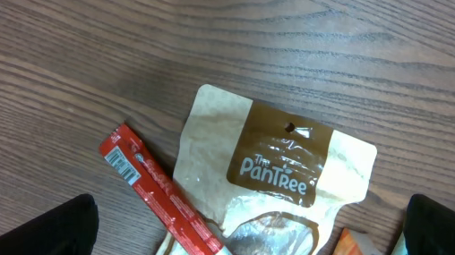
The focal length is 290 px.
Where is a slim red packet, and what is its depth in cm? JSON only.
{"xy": [124, 152], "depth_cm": 23.2}
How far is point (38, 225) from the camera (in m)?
0.07
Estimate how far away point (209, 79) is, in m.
0.23
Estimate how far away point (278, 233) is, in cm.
22.4
